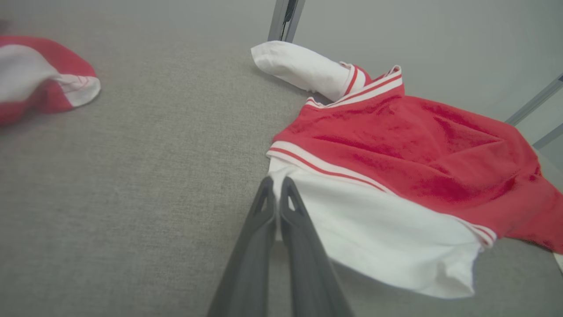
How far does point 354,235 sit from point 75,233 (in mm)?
157

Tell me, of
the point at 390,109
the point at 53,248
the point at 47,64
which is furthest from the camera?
the point at 390,109

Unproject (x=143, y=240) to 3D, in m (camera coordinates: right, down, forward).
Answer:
(-0.077, 0.040, 0.117)

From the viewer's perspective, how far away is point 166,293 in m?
0.107

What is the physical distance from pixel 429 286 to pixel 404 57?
2.471ft

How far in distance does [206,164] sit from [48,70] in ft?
0.405

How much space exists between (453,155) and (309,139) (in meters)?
0.135

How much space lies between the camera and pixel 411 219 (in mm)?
135

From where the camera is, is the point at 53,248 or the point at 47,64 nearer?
the point at 53,248

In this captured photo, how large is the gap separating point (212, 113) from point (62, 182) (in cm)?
11.1

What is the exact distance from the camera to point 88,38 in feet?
0.721

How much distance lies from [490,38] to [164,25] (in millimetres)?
899

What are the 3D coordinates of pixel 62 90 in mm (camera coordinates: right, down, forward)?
(-155, -54, 144)

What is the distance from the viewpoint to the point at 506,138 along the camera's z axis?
237mm

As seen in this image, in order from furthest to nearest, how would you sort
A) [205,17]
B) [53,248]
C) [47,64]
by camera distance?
[205,17], [47,64], [53,248]

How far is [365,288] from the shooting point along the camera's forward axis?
133 millimetres

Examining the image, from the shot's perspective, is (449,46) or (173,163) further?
(449,46)

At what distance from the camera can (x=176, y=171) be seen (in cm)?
14.5

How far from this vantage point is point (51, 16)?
0.237 meters

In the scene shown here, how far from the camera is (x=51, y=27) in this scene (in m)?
0.221

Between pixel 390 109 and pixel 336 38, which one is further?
pixel 336 38

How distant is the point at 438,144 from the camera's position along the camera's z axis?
21.2 cm

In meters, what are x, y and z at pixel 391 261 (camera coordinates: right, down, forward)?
(0.066, 0.057, 0.129)
